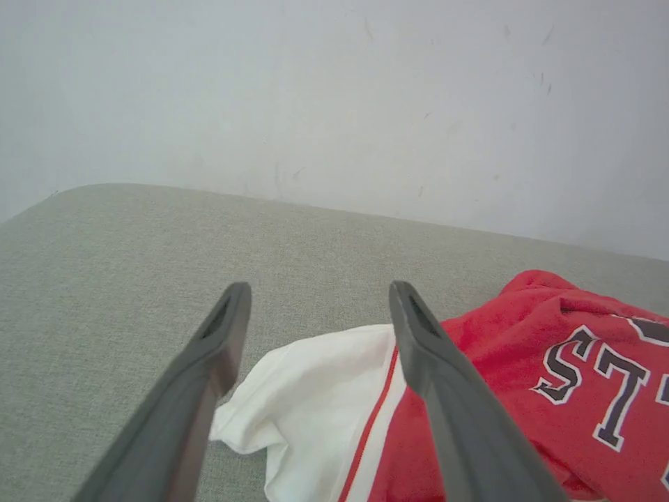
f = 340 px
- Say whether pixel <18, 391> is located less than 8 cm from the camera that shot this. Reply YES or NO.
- NO.
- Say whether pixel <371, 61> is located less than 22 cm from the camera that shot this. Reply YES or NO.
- NO.
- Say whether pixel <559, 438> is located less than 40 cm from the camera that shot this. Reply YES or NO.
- YES.
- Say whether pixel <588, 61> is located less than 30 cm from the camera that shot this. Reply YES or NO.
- NO.
